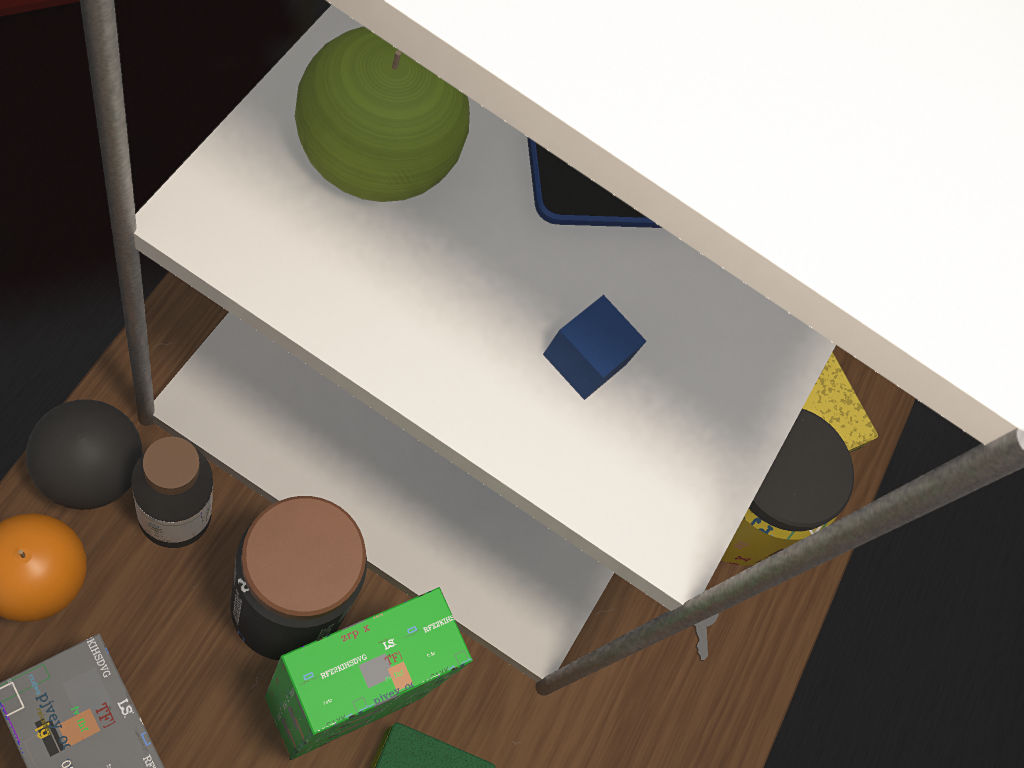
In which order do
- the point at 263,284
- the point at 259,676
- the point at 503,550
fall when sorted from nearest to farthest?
the point at 263,284
the point at 259,676
the point at 503,550

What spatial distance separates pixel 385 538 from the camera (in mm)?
772

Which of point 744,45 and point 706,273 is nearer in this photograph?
point 744,45

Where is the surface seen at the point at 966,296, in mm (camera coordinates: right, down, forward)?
(125, -24, 332)

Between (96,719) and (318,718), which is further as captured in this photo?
(96,719)

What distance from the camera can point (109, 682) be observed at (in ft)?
2.114

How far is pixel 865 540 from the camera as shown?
400 mm

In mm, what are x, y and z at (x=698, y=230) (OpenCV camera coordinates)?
(51, -42, 327)

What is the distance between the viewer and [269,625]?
2.114 feet

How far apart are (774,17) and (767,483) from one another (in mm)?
445

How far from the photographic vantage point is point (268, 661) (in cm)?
74.2

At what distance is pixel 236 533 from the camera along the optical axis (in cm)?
76.6

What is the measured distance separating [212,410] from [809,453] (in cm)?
38.5

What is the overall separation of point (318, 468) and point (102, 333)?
81.6 cm

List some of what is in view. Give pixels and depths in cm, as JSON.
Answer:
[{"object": "ball", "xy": [83, 454], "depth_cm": 69.7}, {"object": "jar", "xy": [296, 574], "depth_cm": 62.3}]

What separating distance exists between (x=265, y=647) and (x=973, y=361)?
49.5 centimetres

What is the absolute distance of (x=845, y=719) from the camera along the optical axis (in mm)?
1538

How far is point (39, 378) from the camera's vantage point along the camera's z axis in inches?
57.16
